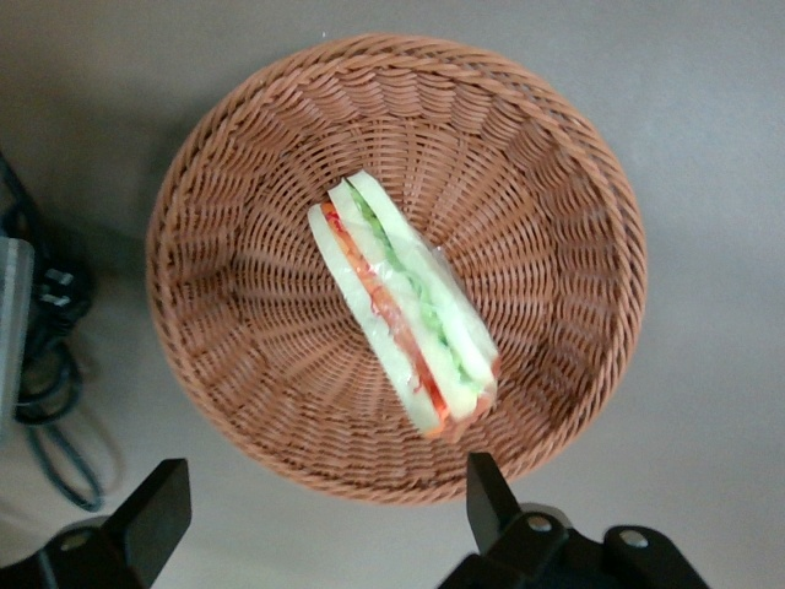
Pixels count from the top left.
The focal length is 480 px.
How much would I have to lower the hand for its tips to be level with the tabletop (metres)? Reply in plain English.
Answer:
The drop is 0.183 meters.
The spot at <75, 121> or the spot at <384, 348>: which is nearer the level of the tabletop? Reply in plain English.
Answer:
It's the spot at <75, 121>.
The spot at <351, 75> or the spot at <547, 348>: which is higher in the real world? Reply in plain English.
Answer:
It's the spot at <351, 75>.
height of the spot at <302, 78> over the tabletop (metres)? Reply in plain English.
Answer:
Its height is 0.058 meters.
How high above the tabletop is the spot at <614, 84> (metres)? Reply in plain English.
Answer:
It's 0.000 meters up.
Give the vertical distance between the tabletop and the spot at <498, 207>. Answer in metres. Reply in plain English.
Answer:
Its height is 0.017 meters.
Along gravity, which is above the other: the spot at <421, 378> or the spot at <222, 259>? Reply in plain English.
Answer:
The spot at <421, 378> is higher.
